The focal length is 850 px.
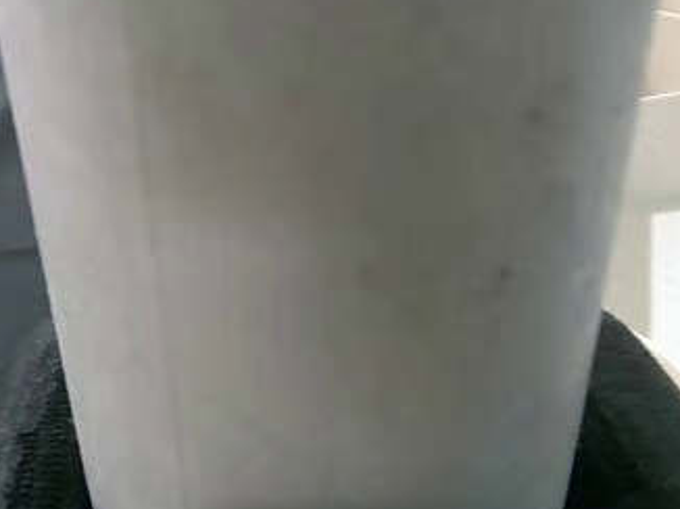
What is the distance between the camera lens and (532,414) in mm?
57

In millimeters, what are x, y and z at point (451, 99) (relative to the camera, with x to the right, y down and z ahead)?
(7, -9, 51)

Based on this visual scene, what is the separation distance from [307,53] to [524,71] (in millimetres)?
13

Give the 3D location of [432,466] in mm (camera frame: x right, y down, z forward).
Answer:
(6, 13, 55)

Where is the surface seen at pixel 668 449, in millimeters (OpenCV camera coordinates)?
(24, 14, 66)

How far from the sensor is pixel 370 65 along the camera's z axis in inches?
1.94

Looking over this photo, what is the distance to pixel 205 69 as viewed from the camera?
0.161 ft

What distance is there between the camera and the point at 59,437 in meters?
0.065

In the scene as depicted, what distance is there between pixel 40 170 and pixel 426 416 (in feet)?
0.096

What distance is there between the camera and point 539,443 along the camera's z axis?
5.9 centimetres

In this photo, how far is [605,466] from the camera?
2.59 inches

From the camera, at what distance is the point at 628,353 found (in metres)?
0.077

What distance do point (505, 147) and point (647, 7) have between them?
1.4 cm

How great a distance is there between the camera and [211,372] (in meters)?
0.052

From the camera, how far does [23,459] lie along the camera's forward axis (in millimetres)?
63

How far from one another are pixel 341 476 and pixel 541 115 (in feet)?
0.084

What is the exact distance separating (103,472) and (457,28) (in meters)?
0.038
